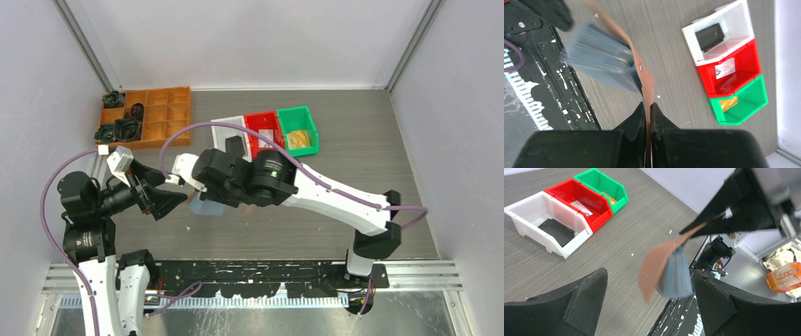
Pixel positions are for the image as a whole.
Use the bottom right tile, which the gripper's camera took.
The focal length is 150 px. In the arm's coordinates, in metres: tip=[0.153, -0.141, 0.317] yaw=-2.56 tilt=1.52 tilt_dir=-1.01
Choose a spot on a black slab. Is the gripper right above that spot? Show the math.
Black slab: at (554, 231)
Spot straight below the gripper: (608, 328)
Offset right in the picture ≈ -0.211 m
Offset up in the picture ≈ 0.260 m
Picture right, in the arm's axes = (cos(yaw), sin(yaw)) = (cos(-2.56), sin(-2.56)) = (-0.836, -0.549)
Picture up, in the arm's axes = (-sin(yaw), cos(yaw)) = (0.549, -0.836)
Move = offset right · picture right + offset up · picture up = -0.211 · (-0.836, -0.549) + 0.260 · (0.549, -0.836) = (0.319, -0.102) m
New position = tip + move = (0.153, -0.141) + (0.319, -0.102) = (0.472, -0.243) m
Length of the move = √(0.319² + (-0.102)²) = 0.335 m
Lined up (within 0.02 m)? 0.335 ≥ 0.02, so no
